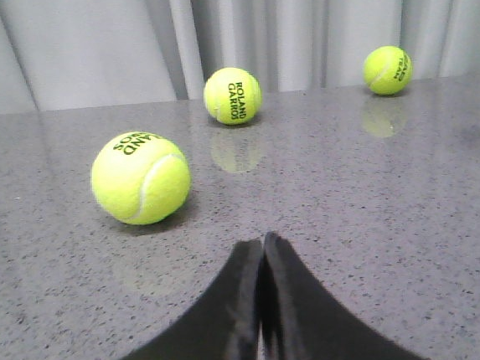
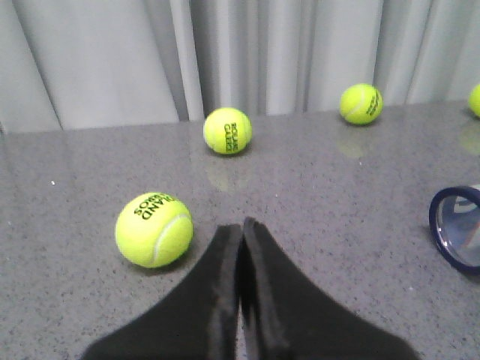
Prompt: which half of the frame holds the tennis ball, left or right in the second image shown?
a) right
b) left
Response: b

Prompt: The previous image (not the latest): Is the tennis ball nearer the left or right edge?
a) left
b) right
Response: a

